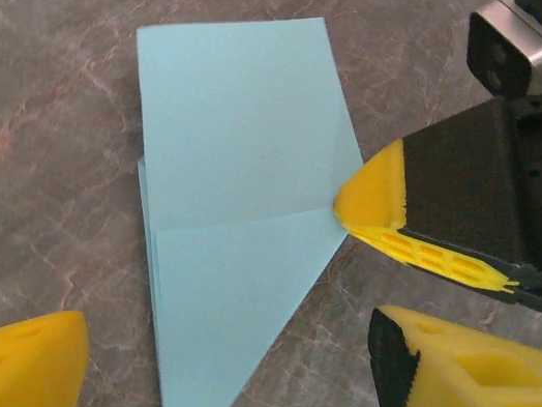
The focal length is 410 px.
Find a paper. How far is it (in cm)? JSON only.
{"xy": [236, 168], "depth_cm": 18.9}
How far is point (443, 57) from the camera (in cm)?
33.0
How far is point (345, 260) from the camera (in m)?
0.222
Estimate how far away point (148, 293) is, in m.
0.184
